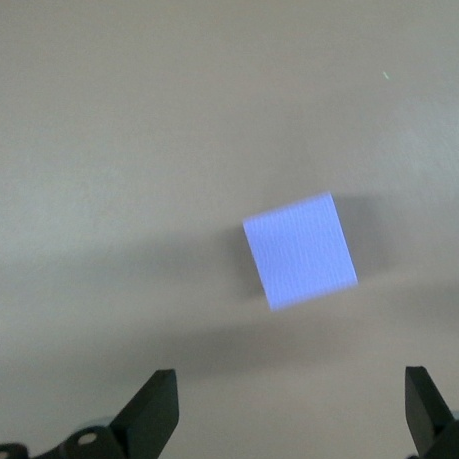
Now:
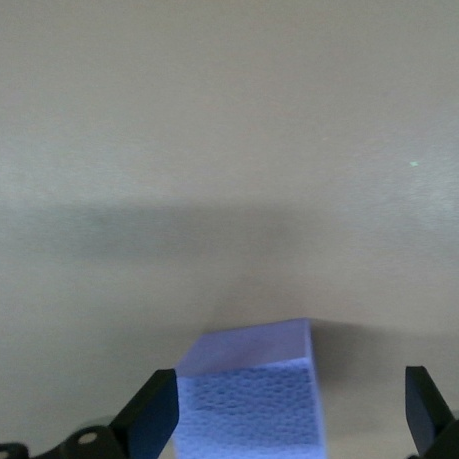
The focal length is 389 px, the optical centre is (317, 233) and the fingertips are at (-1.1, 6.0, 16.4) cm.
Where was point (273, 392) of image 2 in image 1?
[314, 245]
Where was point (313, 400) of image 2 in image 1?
[344, 248]
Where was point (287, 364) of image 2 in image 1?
[320, 225]
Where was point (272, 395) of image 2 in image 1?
[313, 247]
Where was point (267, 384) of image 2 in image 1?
[309, 240]
